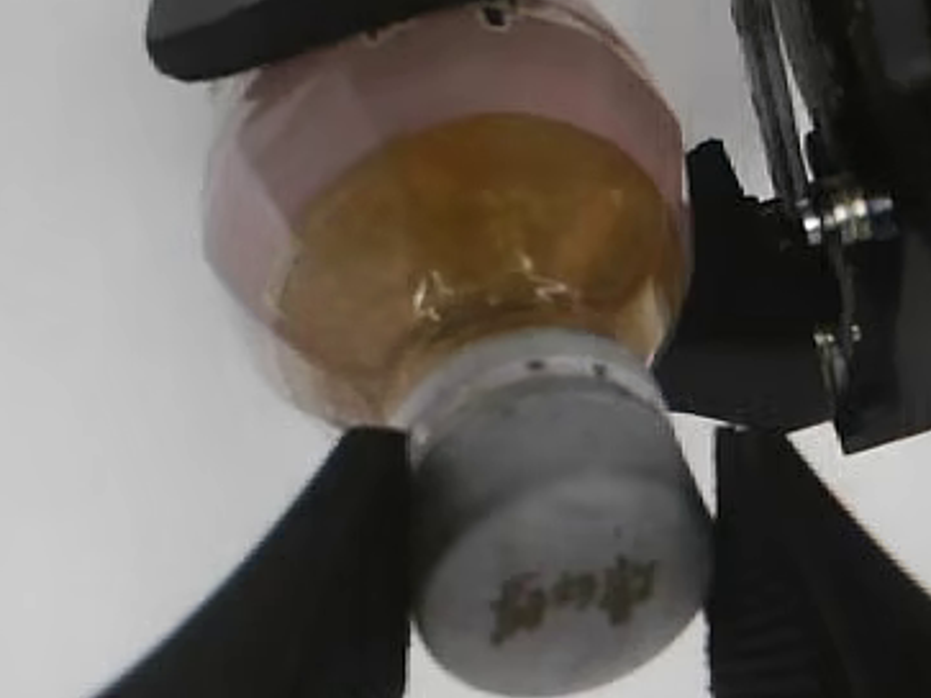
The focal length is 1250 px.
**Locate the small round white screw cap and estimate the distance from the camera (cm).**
(550,560), 10.9 cm

